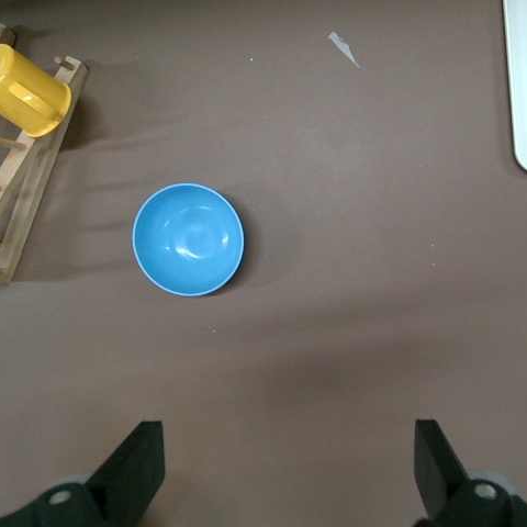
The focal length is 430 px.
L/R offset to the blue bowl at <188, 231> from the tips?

15.7 cm left.

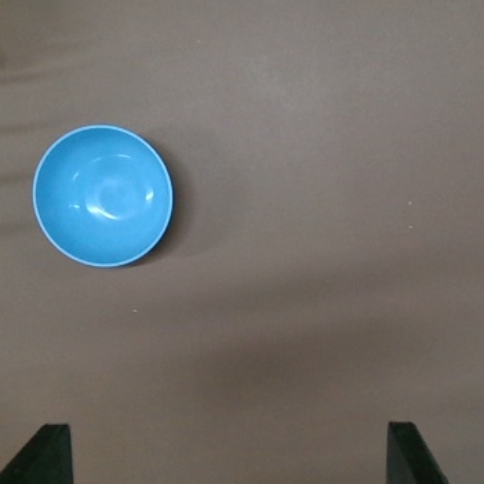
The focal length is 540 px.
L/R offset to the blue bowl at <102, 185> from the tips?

15.7 cm left.

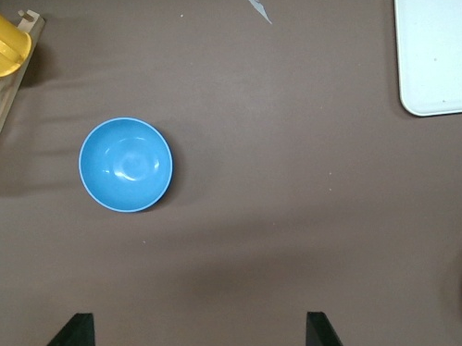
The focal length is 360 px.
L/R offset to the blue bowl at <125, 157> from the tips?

14.2 cm left.

